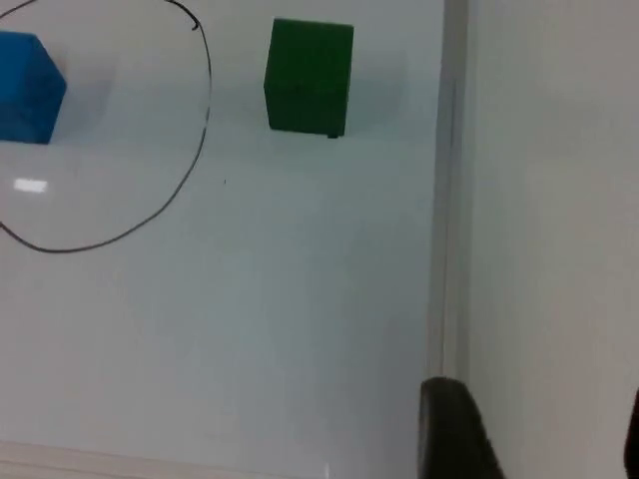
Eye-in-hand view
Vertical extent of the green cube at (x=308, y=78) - 0.053 m.
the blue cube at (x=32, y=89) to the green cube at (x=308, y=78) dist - 0.170 m.
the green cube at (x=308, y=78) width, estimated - 0.050 m.
